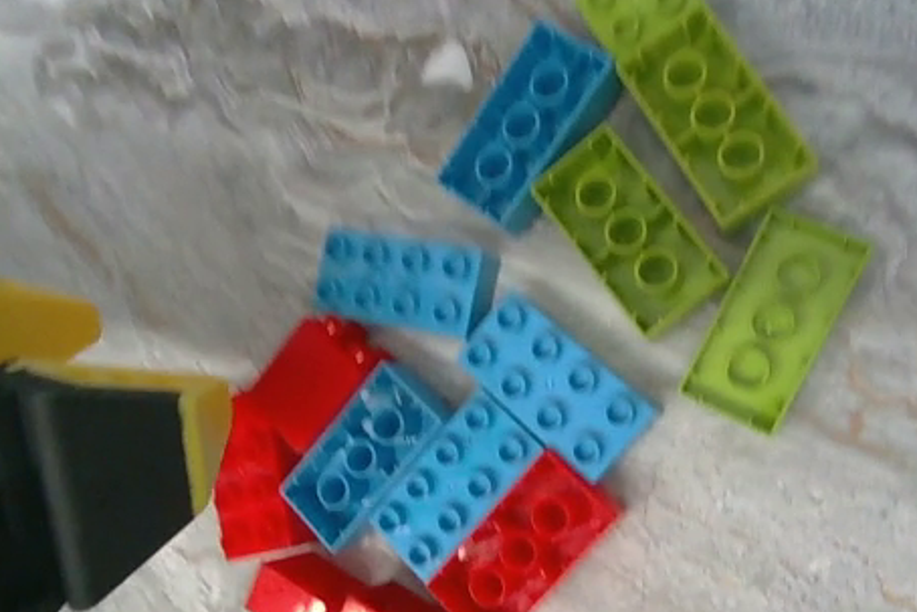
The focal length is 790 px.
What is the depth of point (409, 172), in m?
0.303
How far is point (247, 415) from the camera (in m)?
0.304
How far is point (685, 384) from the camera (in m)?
0.251
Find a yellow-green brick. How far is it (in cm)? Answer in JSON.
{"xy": [718, 118], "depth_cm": 24.3}
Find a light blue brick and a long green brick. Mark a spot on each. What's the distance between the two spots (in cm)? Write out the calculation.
Light blue brick: pixel (560, 87), depth ≈ 26.3 cm
Long green brick: pixel (651, 259), depth ≈ 24.8 cm
Gap in the image plane ≈ 6.6 cm
Depth gap = 26.3 − 24.8 = 1.5 cm
Straight-line distance = √(gap in the image plane² + depth gap²) = √(6.6² + 1.5²) = 6.8 cm
